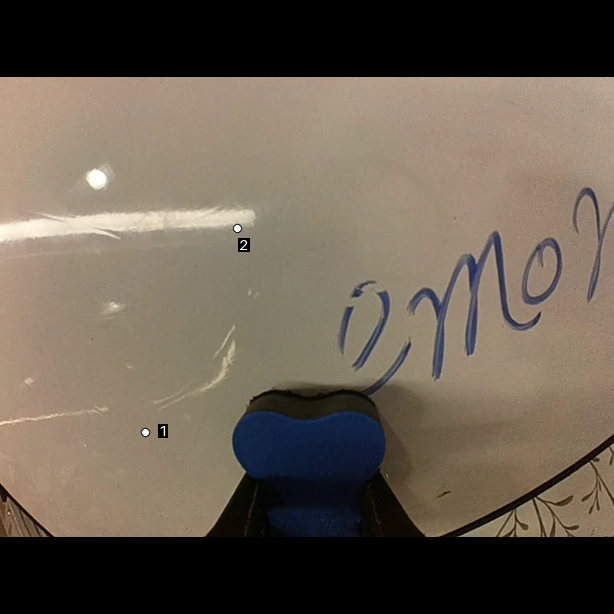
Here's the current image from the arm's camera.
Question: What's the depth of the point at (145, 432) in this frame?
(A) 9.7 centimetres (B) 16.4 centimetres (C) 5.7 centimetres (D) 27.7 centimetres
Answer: (A)

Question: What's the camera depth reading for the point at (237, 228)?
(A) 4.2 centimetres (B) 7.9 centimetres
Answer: (B)

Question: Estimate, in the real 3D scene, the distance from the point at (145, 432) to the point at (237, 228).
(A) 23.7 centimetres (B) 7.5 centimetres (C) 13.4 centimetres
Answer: (B)

